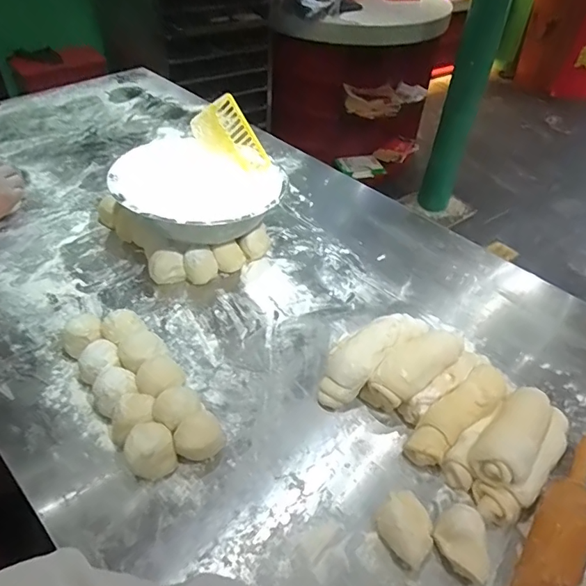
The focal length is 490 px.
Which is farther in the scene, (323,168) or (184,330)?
(323,168)

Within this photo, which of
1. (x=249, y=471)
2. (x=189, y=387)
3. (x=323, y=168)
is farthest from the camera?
(x=323, y=168)

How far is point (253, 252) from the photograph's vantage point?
0.813m

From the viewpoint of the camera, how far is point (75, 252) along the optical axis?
0.828 metres

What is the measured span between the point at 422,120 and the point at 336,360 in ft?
7.378

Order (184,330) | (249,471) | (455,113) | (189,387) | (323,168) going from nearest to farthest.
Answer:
(249,471), (189,387), (184,330), (323,168), (455,113)

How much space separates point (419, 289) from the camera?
2.652 feet

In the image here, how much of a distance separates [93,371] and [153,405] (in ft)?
0.321

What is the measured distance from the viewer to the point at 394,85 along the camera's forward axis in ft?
7.594

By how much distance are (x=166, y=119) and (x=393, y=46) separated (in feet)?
4.533

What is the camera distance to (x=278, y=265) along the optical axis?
2.710ft

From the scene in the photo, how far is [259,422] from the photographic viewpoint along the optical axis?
60.6 cm

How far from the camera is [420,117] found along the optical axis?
2543mm

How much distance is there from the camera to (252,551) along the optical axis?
49.9 centimetres

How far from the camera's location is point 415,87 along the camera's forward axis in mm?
2405

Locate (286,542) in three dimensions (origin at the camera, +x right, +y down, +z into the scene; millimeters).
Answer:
(-7, 261, 507)

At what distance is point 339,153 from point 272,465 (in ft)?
6.779

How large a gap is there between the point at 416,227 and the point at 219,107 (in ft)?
1.402

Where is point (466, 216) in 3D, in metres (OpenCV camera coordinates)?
(0.843, -0.373, 2.358)

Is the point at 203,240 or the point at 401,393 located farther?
the point at 203,240

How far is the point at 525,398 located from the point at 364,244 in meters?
0.398

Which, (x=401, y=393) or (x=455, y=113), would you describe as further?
(x=455, y=113)

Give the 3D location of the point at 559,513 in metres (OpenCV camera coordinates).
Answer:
(0.273, 0.227, 0.499)
